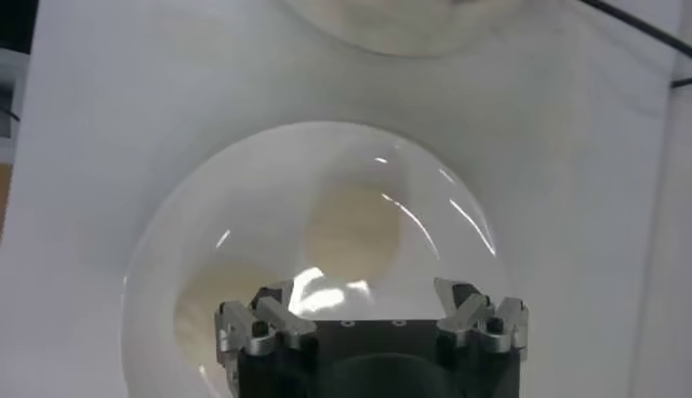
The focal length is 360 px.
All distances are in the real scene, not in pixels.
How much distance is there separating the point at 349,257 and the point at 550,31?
296mm

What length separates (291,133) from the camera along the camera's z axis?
0.269 m

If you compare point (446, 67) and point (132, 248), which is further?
point (446, 67)

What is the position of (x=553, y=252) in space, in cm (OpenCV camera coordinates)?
(20.3, 4.7, 35.2)

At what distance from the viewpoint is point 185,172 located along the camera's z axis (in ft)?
0.920

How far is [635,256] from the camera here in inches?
14.67

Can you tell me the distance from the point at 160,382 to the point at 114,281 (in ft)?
0.279

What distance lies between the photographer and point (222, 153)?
10.21 inches

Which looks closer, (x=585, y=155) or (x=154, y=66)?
(x=154, y=66)

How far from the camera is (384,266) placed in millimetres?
312

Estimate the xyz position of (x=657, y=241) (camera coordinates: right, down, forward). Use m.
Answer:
(0.328, 0.038, 0.374)

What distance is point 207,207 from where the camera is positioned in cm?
26.8

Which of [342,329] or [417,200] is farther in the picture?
[417,200]

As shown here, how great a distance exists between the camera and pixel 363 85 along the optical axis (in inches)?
12.18

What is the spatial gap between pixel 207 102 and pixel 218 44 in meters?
0.047

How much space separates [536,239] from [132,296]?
0.355 metres

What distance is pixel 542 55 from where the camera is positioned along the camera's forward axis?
13.60 inches
